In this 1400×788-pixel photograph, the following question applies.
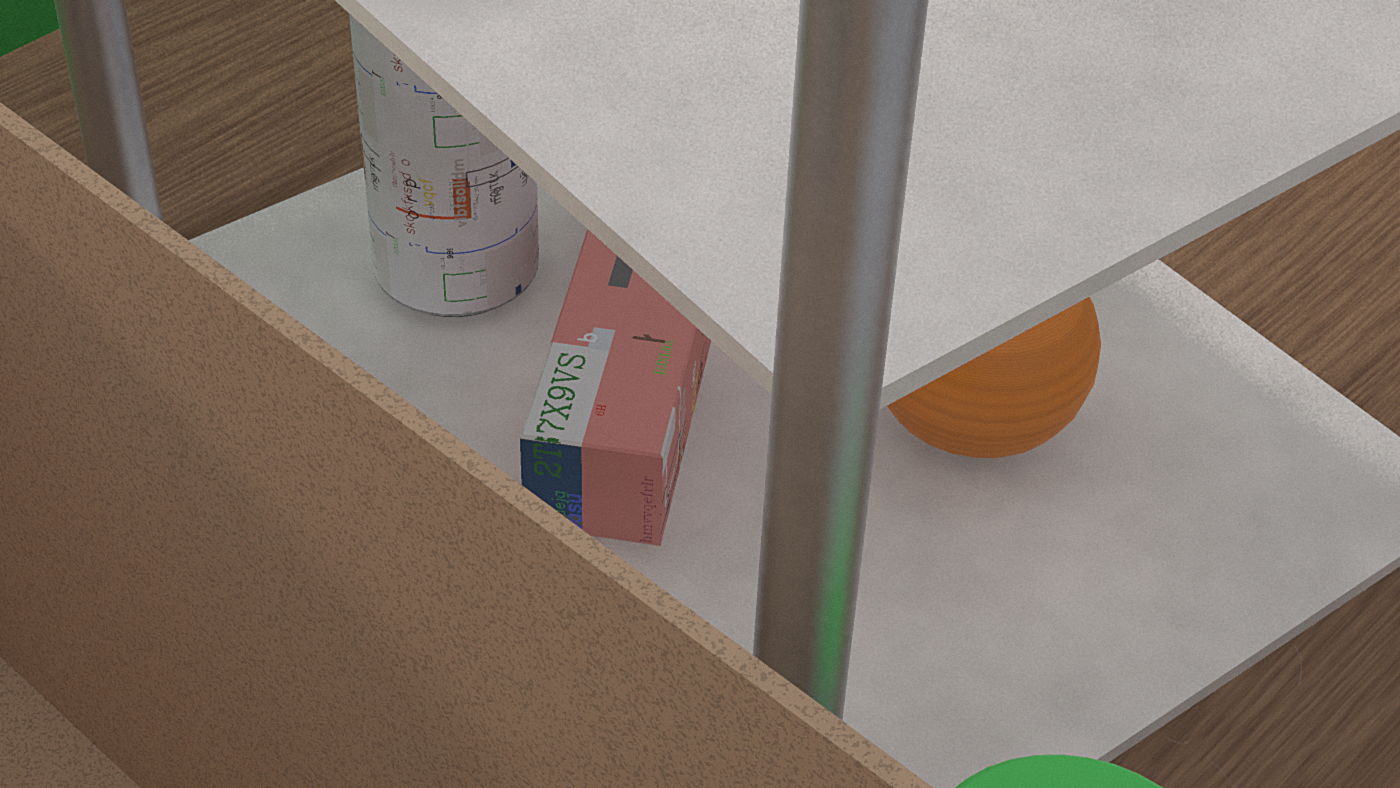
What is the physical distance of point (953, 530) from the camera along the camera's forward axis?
25.62 inches

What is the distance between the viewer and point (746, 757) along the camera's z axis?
34.8cm

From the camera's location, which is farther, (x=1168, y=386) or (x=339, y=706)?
(x=1168, y=386)

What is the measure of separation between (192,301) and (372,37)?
0.25m

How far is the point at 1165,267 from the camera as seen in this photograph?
73.8 cm

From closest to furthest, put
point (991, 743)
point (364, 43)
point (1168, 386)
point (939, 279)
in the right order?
point (939, 279) → point (991, 743) → point (364, 43) → point (1168, 386)

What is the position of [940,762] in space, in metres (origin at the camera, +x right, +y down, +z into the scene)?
(0.063, 0.097, 0.591)

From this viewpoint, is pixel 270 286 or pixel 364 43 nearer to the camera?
pixel 364 43

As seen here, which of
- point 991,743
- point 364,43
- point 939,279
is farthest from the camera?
point 364,43

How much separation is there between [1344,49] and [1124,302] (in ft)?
0.75

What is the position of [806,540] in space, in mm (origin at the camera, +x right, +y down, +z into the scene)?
(20, 27, 420)

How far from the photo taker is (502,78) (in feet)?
1.59

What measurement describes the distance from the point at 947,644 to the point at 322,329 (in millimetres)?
223

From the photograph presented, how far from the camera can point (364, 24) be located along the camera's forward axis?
19.87 inches

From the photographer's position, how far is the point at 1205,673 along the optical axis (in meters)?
0.61

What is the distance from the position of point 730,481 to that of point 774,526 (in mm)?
239

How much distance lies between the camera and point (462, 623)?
39.5 cm

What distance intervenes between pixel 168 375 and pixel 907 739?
246 mm

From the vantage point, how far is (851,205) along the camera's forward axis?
364 millimetres

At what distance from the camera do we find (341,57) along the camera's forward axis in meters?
0.82

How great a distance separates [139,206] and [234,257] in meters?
0.32

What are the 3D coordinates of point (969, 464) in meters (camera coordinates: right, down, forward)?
(0.080, 0.021, 0.670)

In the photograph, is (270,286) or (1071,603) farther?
(270,286)
